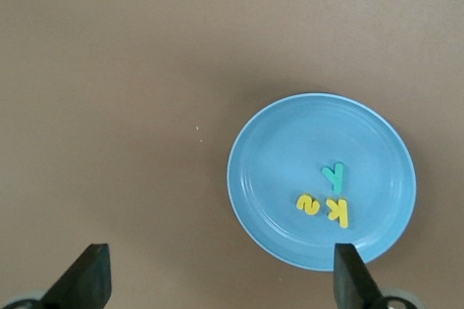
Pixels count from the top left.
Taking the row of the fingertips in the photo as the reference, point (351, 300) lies below it.
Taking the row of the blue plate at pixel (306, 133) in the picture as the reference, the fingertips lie below it.
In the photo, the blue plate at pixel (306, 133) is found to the right of the gripper.
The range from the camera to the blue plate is 16 in.
